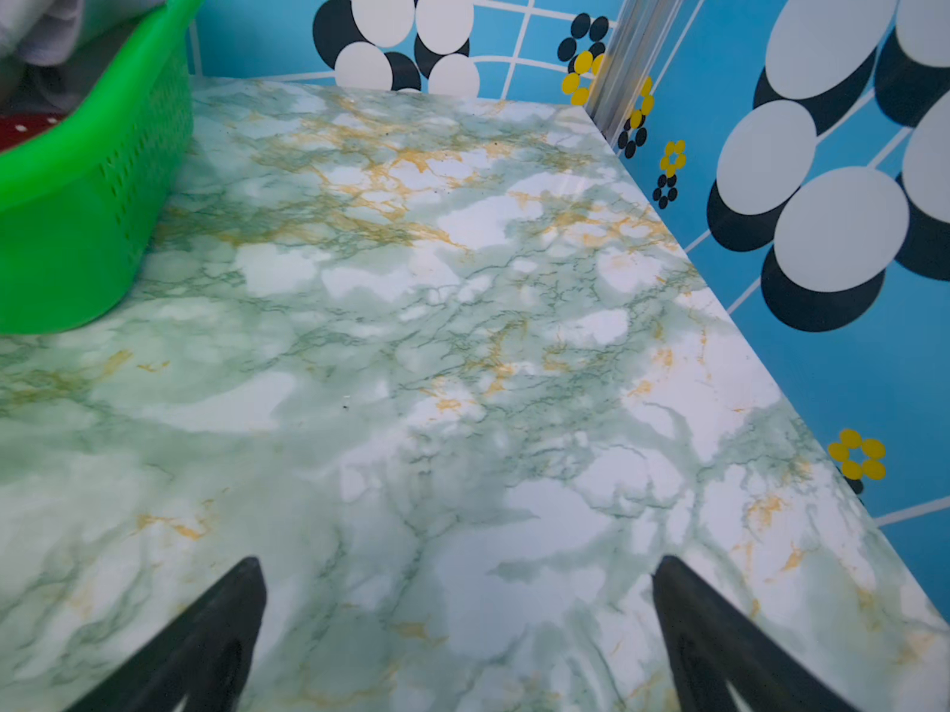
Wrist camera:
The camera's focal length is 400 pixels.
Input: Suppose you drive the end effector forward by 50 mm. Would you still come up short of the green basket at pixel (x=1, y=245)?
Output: yes
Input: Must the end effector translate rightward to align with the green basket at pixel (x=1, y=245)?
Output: no
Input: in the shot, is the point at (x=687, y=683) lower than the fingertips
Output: yes
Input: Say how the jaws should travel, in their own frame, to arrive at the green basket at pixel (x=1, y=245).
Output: left: 171 mm, up: 53 mm, forward: 88 mm
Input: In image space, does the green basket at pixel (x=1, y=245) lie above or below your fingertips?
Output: above
